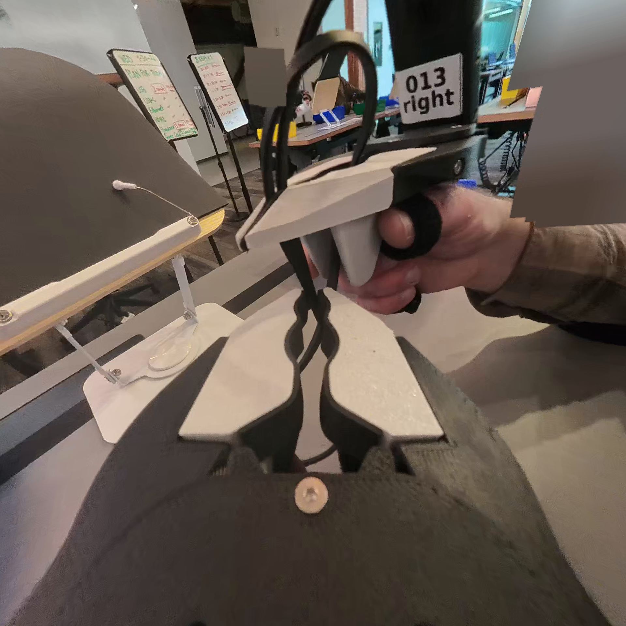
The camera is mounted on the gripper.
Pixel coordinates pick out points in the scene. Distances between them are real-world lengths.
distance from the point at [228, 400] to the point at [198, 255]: 270.0 centimeters
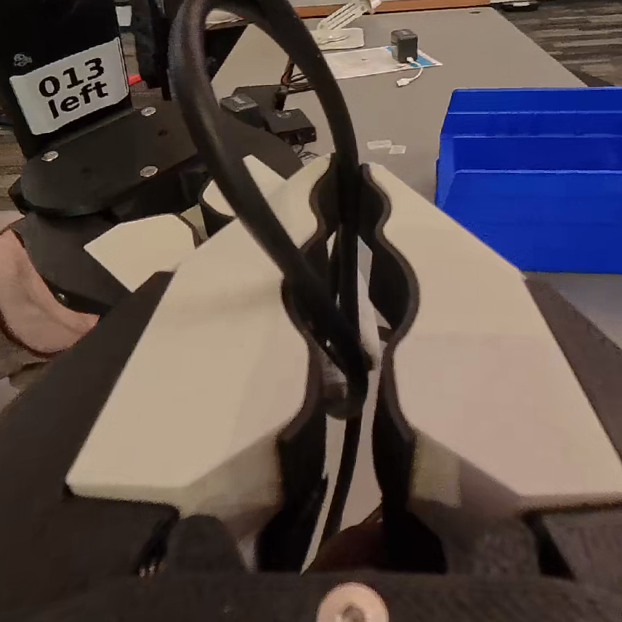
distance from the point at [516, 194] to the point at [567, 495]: 41.7 centimeters
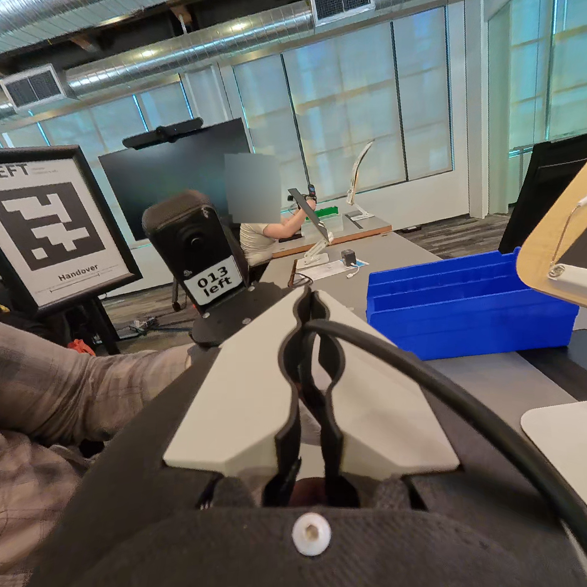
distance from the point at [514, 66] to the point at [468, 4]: 99.8 centimeters
